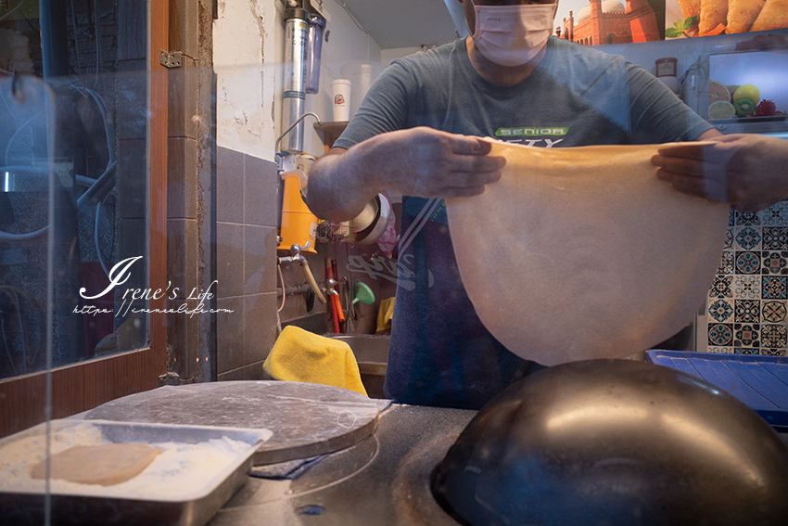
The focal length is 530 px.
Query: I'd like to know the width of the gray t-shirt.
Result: 51.7 centimeters
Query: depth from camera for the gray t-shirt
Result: 94.4 centimeters
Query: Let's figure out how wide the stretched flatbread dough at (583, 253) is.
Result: 42.6 centimeters
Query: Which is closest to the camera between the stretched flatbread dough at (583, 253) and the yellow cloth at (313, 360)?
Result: the stretched flatbread dough
